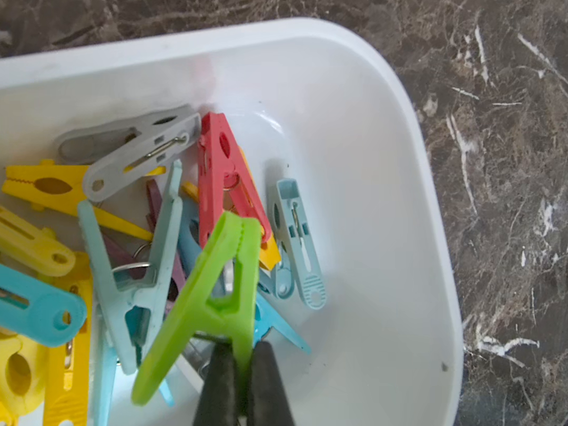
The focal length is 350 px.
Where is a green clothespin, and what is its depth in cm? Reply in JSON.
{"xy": [221, 317], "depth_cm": 8.3}
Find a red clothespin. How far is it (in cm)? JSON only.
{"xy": [225, 174], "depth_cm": 14.7}
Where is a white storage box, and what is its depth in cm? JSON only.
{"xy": [309, 93], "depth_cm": 14.8}
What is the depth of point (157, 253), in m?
0.129
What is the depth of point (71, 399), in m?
0.114
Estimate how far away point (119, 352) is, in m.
0.120
